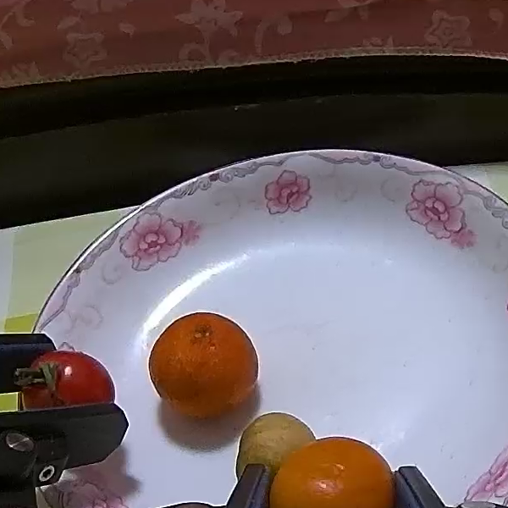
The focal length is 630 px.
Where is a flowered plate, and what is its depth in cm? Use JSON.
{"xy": [406, 314], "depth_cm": 22.9}
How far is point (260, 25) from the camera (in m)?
0.255
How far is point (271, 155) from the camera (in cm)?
28.3
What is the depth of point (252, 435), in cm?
17.7
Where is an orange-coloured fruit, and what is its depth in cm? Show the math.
Position in the image: (204, 364)
Edges: (155, 388), (250, 341)
Apparent size = sqrt((250 - 155)^2 + (388 - 341)^2) = 106 px
Actual size ≈ 3.5 cm
Distance from the camera = focal length * actual size / apparent size = 630 * 3.5 / 106 = 20.8 cm
